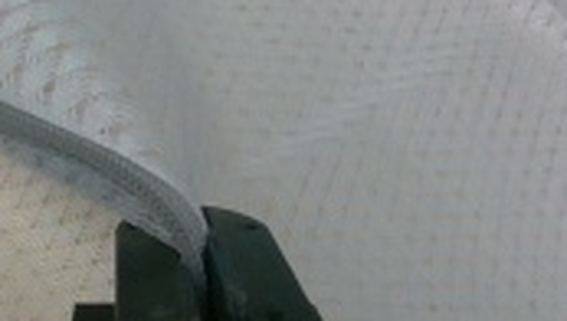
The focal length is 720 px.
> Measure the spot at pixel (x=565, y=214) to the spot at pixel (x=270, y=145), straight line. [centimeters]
8.7 cm
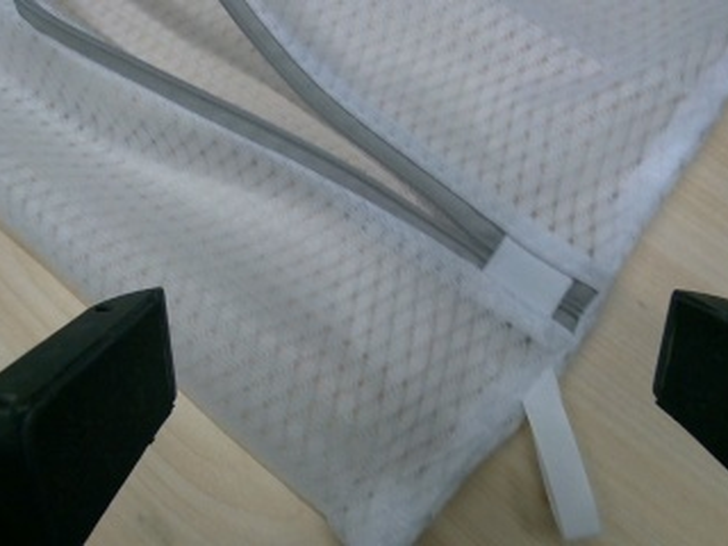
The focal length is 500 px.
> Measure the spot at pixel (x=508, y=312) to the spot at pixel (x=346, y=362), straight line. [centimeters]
5.0 cm
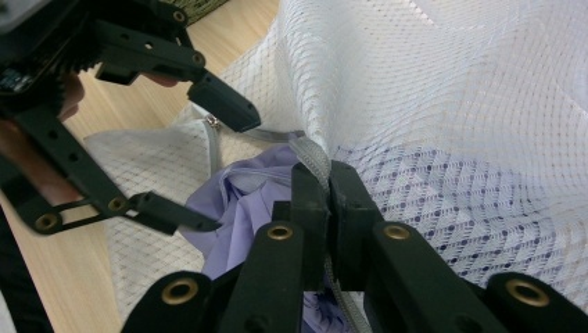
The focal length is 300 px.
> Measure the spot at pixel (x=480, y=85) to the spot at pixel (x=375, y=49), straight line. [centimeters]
8.2 cm
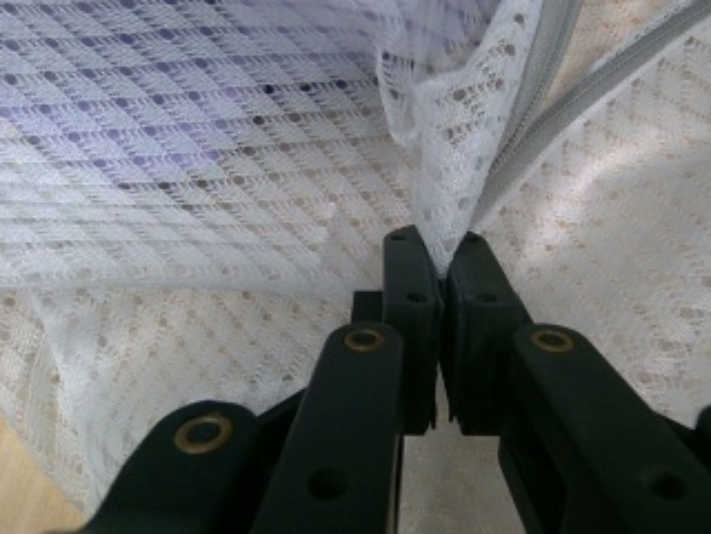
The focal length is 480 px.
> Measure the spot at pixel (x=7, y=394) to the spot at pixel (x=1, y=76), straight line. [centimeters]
8.1 cm
